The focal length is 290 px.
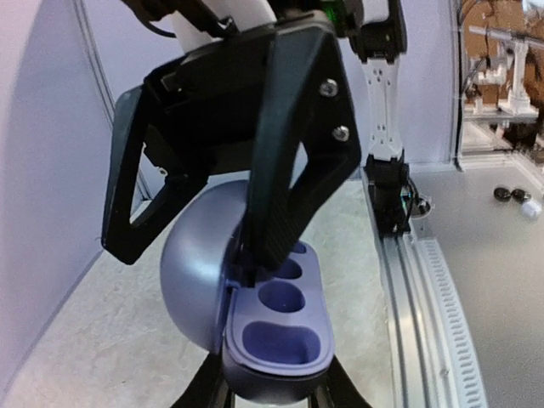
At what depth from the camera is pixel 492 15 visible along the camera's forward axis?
1.815ft

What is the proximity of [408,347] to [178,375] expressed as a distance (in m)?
0.349

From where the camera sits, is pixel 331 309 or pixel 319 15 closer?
pixel 319 15

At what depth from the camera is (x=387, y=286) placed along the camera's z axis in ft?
1.479

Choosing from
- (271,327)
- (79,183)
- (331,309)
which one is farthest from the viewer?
(79,183)

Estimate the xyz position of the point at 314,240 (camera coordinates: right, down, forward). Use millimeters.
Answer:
(92, 84, 595)

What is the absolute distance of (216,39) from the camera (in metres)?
0.116

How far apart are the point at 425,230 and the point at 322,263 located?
9.04 inches

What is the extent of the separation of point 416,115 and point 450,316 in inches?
21.23

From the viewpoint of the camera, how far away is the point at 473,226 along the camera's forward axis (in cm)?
50.9

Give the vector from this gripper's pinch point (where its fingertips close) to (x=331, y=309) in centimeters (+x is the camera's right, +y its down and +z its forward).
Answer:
(10.1, 12.6, 34.8)

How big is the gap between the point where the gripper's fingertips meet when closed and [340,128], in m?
0.086

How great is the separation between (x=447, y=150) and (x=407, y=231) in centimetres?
36.1

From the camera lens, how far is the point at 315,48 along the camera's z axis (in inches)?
3.23

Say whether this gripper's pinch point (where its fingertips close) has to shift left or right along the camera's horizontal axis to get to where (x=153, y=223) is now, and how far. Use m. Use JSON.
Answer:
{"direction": "left", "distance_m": 0.052}

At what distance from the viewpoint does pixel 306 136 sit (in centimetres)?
11.1

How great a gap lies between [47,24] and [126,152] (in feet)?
2.769

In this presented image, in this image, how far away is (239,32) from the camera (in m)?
0.112

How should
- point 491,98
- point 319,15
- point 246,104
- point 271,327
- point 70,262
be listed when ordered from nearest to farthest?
point 271,327 < point 319,15 < point 246,104 < point 70,262 < point 491,98

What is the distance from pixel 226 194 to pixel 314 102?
0.038 meters

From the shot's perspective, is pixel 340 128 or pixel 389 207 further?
pixel 389 207

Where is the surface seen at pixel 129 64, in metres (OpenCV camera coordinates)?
(-0.422, -0.409, 0.738)

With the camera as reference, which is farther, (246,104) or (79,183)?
(79,183)

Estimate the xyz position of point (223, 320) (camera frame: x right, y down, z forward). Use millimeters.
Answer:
(-10, 27, 60)

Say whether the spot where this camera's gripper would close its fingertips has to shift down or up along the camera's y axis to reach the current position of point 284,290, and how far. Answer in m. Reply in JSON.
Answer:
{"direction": "up", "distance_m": 0.028}

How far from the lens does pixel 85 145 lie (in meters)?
0.724

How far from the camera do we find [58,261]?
1.952 ft
